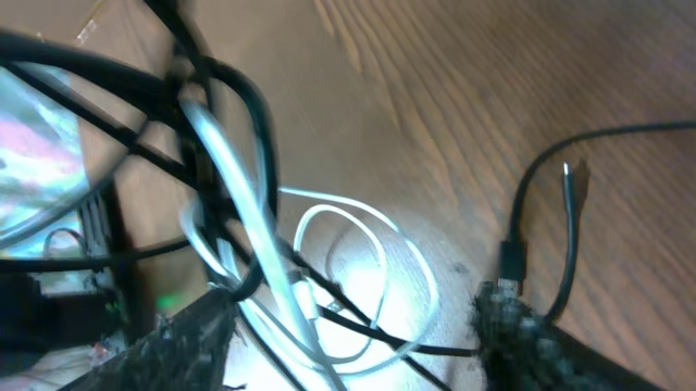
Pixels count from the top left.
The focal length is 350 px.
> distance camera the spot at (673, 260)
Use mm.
211
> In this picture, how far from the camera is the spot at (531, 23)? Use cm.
27.8
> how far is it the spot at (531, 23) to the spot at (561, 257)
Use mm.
183
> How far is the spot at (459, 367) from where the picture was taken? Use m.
0.256
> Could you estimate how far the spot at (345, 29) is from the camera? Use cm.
36.7
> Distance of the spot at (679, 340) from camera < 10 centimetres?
No
